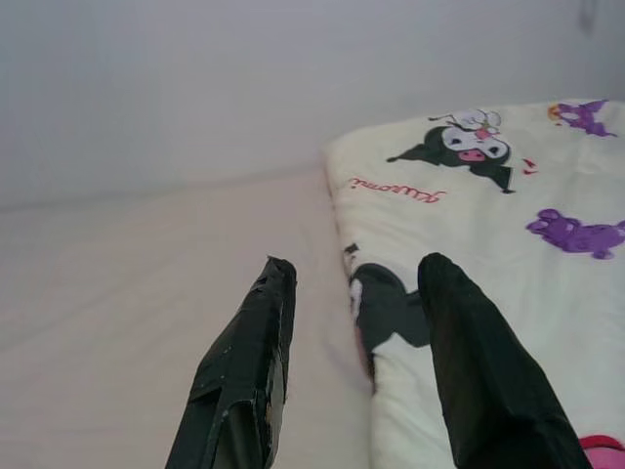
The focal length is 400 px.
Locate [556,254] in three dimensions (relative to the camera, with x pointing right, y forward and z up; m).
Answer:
(0.262, 0.440, -0.023)

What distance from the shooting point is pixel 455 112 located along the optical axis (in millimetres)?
788

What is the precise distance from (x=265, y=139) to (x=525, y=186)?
0.514m

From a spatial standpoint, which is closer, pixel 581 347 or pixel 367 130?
pixel 581 347

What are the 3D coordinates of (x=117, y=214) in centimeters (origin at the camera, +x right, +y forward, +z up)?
(-41.8, 83.4, 4.0)

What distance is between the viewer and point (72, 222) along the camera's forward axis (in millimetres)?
826

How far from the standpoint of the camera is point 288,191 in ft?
2.667

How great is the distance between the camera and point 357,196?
59.8 centimetres

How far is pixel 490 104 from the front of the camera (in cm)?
87.5

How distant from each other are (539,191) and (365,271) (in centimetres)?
31.0

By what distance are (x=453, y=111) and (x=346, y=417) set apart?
0.637 m

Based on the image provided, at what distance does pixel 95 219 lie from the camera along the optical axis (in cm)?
82.9

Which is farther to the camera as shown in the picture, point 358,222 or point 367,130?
point 367,130

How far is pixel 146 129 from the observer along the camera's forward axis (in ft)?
2.730

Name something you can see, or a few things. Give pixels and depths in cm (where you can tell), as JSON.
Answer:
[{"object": "quilt", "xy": [488, 214], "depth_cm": 53.4}, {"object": "pale wall", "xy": [195, 77]}]

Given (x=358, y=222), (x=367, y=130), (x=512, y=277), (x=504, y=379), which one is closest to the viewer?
(x=504, y=379)

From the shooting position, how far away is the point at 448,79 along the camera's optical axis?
0.848 metres

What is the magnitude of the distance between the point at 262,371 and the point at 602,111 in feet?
2.991
